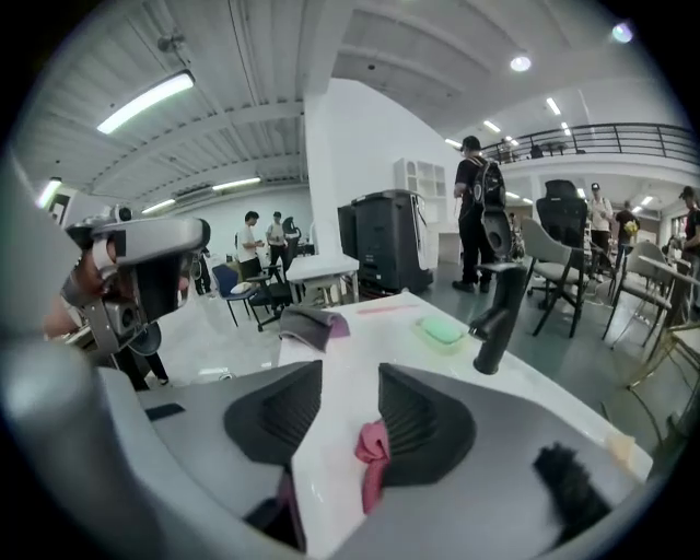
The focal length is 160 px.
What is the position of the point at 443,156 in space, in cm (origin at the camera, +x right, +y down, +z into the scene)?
(181.0, -253.5, 261.5)

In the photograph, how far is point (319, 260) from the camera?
4.139 ft

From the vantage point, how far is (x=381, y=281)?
5.042ft

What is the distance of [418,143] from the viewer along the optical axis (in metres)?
2.42

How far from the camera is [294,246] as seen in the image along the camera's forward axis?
1566 millimetres

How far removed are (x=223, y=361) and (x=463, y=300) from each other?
7.713ft

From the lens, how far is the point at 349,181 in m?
2.20

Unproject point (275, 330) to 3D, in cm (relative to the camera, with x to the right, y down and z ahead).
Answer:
(-90.1, 55.8, 173.6)

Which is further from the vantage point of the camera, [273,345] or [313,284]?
[273,345]

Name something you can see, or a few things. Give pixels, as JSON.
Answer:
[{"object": "pink towel", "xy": [372, 451]}]

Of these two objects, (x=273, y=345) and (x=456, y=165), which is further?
(x=456, y=165)

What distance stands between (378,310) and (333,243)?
1284 mm

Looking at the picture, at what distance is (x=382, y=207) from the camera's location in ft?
4.40

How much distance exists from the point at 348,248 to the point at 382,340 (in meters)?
1.72

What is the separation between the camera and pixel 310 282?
1.08 meters

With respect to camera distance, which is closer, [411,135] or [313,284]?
[313,284]

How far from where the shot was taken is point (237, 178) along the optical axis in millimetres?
2947

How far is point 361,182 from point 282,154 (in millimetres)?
2066
